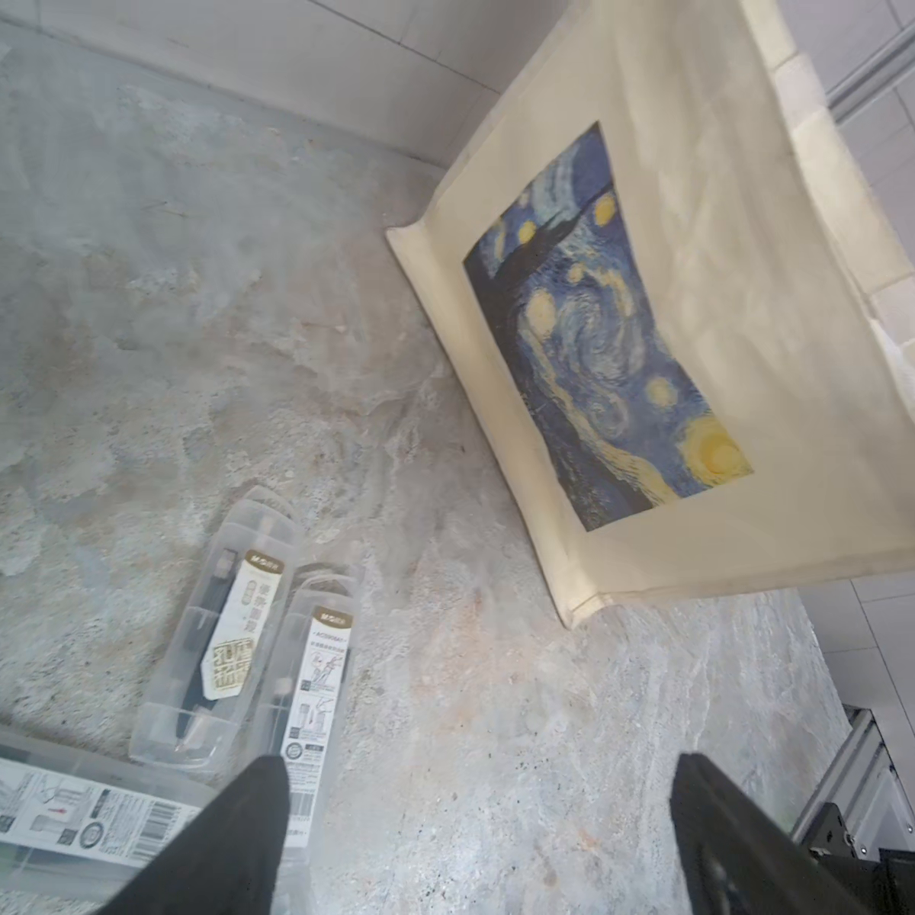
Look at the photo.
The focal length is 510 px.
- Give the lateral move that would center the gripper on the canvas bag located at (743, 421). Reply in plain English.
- 14.5 centimeters to the right to line up with the canvas bag.
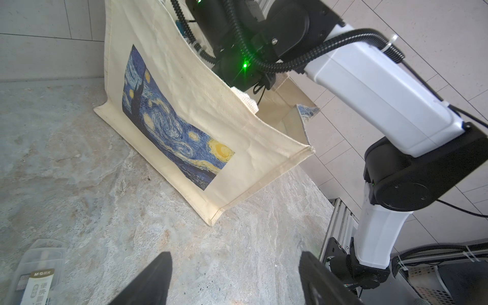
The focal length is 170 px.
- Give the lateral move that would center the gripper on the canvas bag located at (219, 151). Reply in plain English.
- 2.7 centimeters to the left to line up with the canvas bag.
